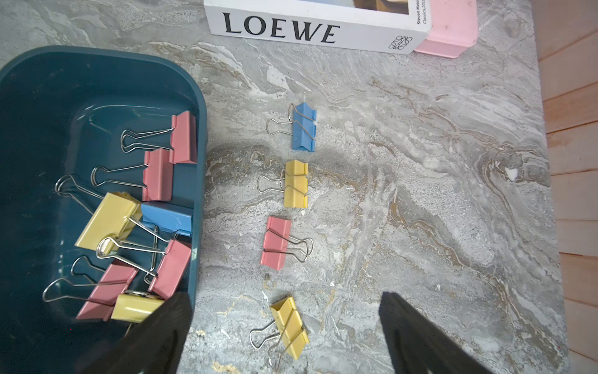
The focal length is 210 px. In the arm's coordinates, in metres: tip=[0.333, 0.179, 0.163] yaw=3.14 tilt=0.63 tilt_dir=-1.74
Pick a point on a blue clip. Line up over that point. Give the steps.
Blue clip: pixel (171, 217)
Going straight down, the gripper lands at: (272, 254)
Error right in the picture ~ -0.105 m
Error up in the picture ~ 0.037 m
Picture right, in the arm's axes = (cos(yaw), sin(yaw)) = (cos(3.14), sin(3.14)) = (-1.000, 0.002)
Picture up, in the arm's axes = (-sin(yaw), cos(yaw)) = (-0.002, -1.000)
Move = error right * picture right + error up * picture up = -0.105 * (-1.000, 0.002) + 0.037 * (-0.002, -1.000) = (0.105, -0.037) m
Target = tip + move = (0.333, 0.179) + (0.105, -0.037) = (0.438, 0.142) m
Length of the move = sqrt(0.105**2 + (-0.037)**2) = 0.111 m
Already lined up (within 0.02 m)? 0.111 >= 0.02, so no
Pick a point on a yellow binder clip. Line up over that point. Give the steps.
Yellow binder clip: pixel (287, 321)
Going straight down, the gripper lands at: (272, 254)
Error right in the picture ~ 0.017 m
Error up in the picture ~ -0.065 m
Picture right, in the arm's axes = (cos(yaw), sin(yaw)) = (cos(3.14), sin(3.14)) = (-1.000, 0.002)
Picture up, in the arm's axes = (-sin(yaw), cos(yaw)) = (-0.002, -1.000)
Move = error right * picture right + error up * picture up = 0.017 * (-1.000, 0.002) + (-0.065) * (-0.002, -1.000) = (-0.017, 0.065) m
Target = tip + move = (0.333, 0.179) + (-0.017, 0.065) = (0.316, 0.244) m
Length of the move = sqrt((-0.017)**2 + 0.065**2) = 0.067 m
Already lined up (within 0.02 m)? 0.067 >= 0.02, so no
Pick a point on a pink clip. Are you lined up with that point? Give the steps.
Pink clip: pixel (183, 136)
Going straight down, the gripper lands at: (272, 254)
Error right in the picture ~ -0.098 m
Error up in the picture ~ 0.116 m
Picture right, in the arm's axes = (cos(yaw), sin(yaw)) = (cos(3.14), sin(3.14)) = (-1.000, 0.002)
Picture up, in the arm's axes = (-sin(yaw), cos(yaw)) = (-0.002, -1.000)
Move = error right * picture right + error up * picture up = -0.098 * (-1.000, 0.002) + 0.116 * (-0.002, -1.000) = (0.098, -0.116) m
Target = tip + move = (0.333, 0.179) + (0.098, -0.116) = (0.431, 0.063) m
Length of the move = sqrt(0.098**2 + (-0.116)**2) = 0.152 m
Lined up (within 0.02 m)? 0.152 >= 0.02, so no
